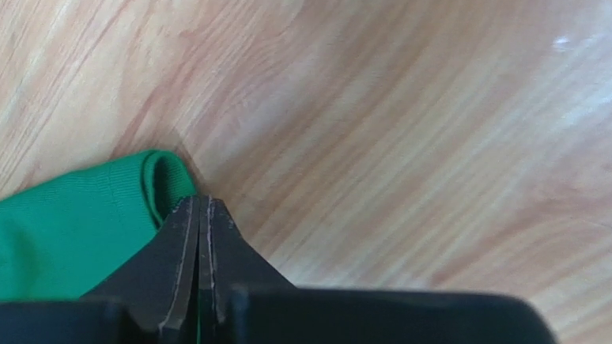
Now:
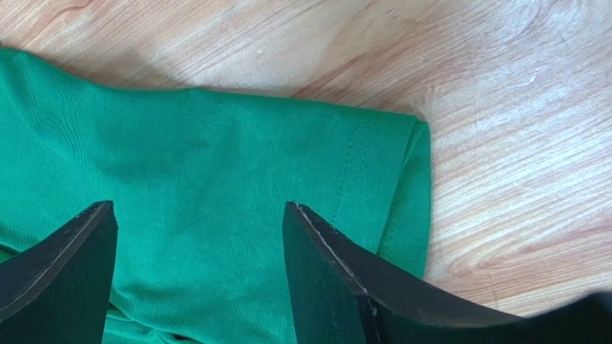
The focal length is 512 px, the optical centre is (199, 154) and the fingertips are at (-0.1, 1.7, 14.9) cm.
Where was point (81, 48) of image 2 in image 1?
out of view
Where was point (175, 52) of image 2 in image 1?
out of view
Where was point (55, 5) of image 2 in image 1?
out of view
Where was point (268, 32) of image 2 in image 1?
[61, 97]
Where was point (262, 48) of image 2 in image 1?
[62, 116]
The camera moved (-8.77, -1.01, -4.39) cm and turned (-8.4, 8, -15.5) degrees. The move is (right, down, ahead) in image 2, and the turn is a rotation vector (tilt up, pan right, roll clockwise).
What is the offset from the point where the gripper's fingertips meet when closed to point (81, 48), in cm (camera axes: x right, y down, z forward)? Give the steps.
In image 1: out of view, so can't triangulate
Estimated depth ≈ 24.1 cm
Right of the camera = (x − centre x) × depth / focal length = (81 − 199) × 24.1 / 512 = -5.6 cm
Down from the camera = (y − centre y) × depth / focal length = (48 − 154) × 24.1 / 512 = -5.0 cm
Offset = (right, down, depth) − fingertips = (-5.6, -5.0, 24.1) − (-0.1, 1.7, 14.9) = (-5.5, -6.7, 9.2) cm
Between the fingers? no
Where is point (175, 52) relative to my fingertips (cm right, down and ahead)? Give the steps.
In image 1: out of view, so can't triangulate
Estimated depth ≈ 22.3 cm
Right of the camera = (x − centre x) × depth / focal length = (175 − 199) × 22.3 / 512 = -1.0 cm
Down from the camera = (y − centre y) × depth / focal length = (52 − 154) × 22.3 / 512 = -4.4 cm
Offset = (right, down, depth) − fingertips = (-1.0, -4.4, 22.3) − (-0.1, 1.7, 14.9) = (-0.9, -6.1, 7.4) cm
Between the fingers? no
